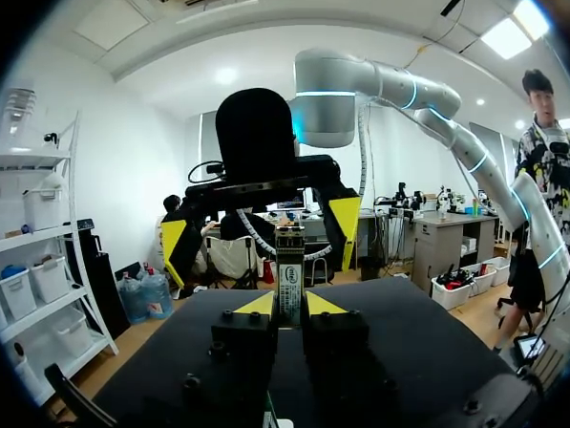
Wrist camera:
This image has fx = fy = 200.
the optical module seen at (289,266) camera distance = 97 mm
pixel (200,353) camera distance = 297 mm
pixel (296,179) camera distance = 170 mm
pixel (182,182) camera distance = 3107 mm
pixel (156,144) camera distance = 2356 mm
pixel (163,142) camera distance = 2526 mm
